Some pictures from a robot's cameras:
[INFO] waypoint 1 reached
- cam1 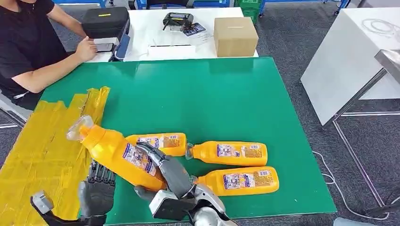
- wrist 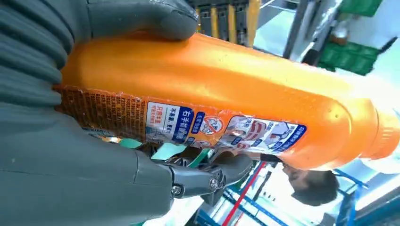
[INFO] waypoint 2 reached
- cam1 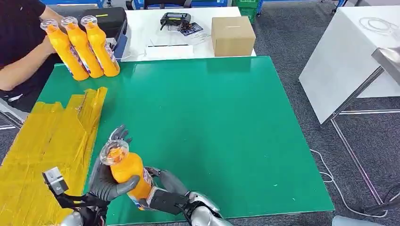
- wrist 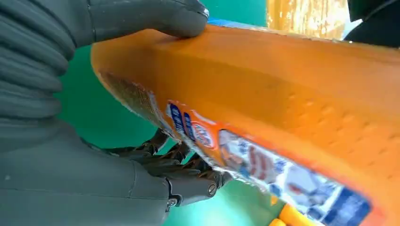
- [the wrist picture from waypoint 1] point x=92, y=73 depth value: 96 mm.
